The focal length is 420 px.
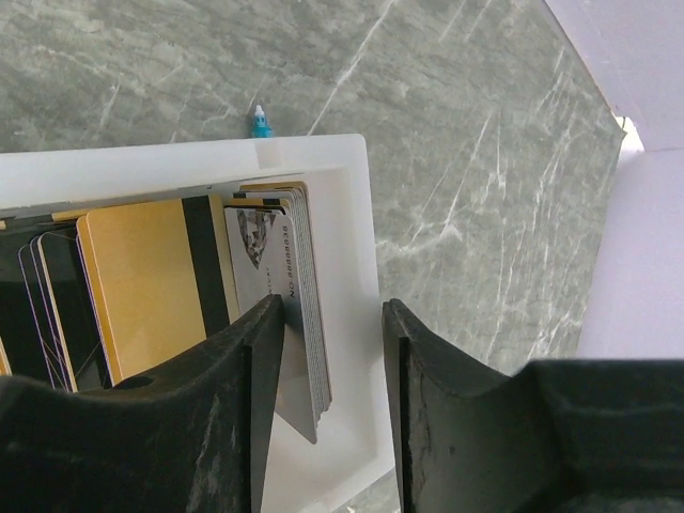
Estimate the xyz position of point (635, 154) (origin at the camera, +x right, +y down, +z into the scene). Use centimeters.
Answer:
(34.8, -12.1, 50.8)

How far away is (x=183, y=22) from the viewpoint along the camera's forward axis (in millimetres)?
168

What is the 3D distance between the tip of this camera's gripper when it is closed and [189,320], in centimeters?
5.6

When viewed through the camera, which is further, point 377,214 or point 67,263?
point 377,214

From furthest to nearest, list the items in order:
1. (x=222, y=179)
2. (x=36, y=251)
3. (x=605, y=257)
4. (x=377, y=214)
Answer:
(x=605, y=257), (x=377, y=214), (x=36, y=251), (x=222, y=179)

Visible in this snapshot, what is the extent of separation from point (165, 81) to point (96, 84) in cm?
2.5

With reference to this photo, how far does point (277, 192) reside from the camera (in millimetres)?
134

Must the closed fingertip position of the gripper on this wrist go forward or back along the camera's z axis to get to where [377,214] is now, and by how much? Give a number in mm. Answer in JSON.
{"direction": "forward", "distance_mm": 95}

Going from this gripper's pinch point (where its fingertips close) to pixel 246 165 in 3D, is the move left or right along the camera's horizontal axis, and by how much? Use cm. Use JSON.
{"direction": "left", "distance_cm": 2.4}

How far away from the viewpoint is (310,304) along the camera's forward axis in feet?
0.442

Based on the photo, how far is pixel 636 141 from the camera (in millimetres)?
495

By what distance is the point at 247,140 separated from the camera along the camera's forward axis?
0.109 m

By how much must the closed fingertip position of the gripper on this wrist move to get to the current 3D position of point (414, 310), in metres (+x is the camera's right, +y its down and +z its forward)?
(0.045, 0.020, 0.123)

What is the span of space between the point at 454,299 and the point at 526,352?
0.407 feet

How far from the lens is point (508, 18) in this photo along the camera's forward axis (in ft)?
1.007

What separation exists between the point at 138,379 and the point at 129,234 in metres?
0.075

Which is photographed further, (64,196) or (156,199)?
(156,199)

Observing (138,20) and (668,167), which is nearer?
(138,20)

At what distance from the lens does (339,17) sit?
215mm

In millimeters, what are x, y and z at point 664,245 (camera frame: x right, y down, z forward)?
(350, -9, 463)

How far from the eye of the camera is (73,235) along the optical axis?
0.435 ft

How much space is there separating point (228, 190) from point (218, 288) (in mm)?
37

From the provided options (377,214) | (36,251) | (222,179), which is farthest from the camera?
(377,214)

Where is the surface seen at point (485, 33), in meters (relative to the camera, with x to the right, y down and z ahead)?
(0.095, -0.154, 0.292)

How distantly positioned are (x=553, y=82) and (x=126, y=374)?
1.244ft

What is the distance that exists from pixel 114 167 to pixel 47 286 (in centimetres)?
6.6

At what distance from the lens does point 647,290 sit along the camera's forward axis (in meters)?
0.462
